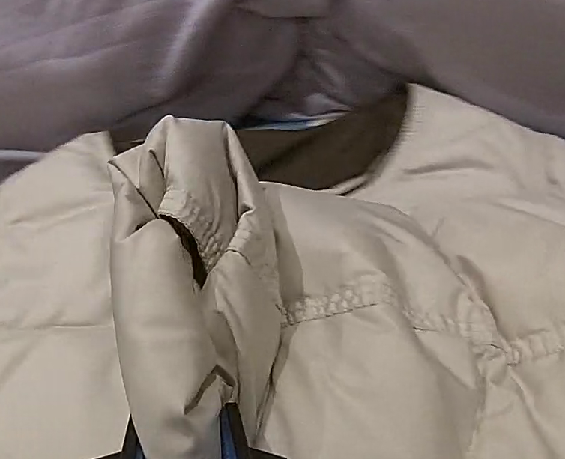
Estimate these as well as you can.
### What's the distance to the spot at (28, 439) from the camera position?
0.149 m

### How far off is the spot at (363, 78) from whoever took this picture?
0.295 m

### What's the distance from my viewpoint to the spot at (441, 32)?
0.245 m

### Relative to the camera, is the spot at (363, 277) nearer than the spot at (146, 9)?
Yes

